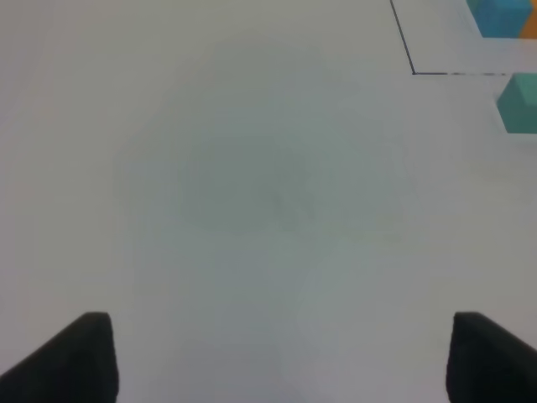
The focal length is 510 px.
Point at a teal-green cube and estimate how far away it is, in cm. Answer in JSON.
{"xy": [517, 102], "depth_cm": 48.0}
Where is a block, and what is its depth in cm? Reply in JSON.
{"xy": [500, 18], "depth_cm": 55.6}
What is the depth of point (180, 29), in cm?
53.4
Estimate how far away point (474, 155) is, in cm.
46.8
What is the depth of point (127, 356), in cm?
34.0
